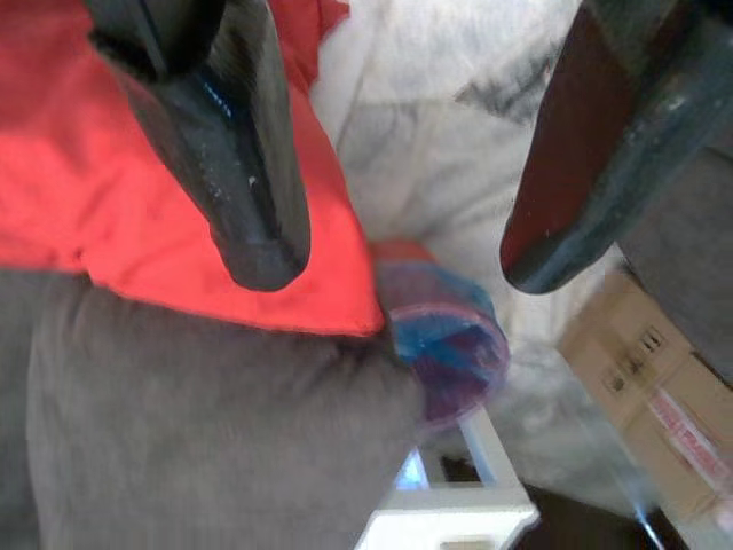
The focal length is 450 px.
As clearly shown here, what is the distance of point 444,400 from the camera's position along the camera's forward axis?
757 mm

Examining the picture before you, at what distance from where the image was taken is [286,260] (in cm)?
8.6

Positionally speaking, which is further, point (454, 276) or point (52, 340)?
point (454, 276)

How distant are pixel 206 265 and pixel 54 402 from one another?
0.137m

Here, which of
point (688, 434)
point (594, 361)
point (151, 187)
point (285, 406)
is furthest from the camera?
point (594, 361)

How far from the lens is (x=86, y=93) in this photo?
22.0cm

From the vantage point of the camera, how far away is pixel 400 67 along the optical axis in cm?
66.8

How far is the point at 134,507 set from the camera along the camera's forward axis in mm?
280

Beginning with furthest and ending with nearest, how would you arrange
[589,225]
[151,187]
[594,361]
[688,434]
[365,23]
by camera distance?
[594,361] → [688,434] → [365,23] → [151,187] → [589,225]

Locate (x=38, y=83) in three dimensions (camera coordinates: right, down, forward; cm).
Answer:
(-15.9, -9.5, 21.3)

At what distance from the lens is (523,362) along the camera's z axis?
3.532ft

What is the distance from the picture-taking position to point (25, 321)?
1.108ft

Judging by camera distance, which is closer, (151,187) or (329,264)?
(151,187)

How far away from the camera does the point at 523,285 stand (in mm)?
94

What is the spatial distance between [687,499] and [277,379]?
2.682ft

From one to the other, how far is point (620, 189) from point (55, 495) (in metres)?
0.392

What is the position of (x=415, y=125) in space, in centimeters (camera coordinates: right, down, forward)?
(7.3, -25.1, 72.4)

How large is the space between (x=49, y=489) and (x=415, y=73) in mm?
656

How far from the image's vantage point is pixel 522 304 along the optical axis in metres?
0.970

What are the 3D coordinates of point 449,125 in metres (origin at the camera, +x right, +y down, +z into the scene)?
(0.130, -0.254, 0.731)

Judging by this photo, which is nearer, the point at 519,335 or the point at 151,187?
the point at 151,187

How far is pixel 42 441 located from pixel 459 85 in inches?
26.58

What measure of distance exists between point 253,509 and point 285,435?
0.192 feet
